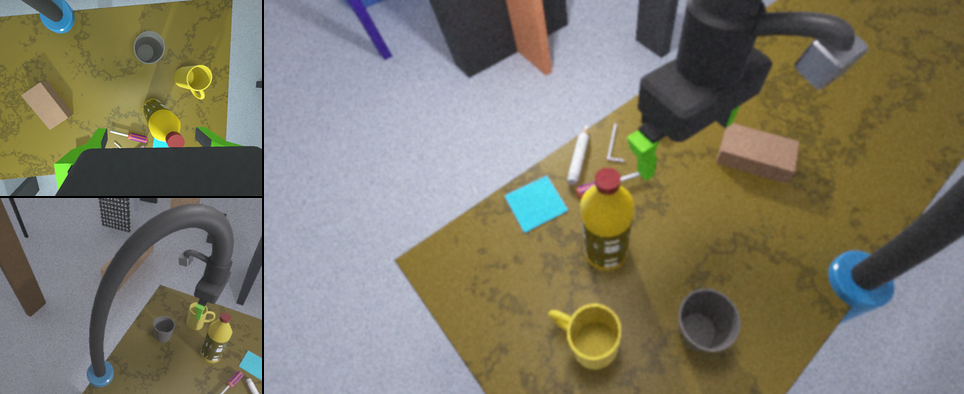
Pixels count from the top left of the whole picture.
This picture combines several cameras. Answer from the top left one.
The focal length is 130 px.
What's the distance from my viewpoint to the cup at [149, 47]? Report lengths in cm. 38.3 centimetres
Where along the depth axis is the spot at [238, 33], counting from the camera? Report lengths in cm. 112.6 centimetres
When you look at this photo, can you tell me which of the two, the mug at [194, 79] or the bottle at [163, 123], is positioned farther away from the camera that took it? the mug
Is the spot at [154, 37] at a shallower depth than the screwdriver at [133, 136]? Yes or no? yes
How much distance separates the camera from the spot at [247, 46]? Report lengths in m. 1.149 metres
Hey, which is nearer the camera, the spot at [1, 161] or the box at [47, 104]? the box at [47, 104]
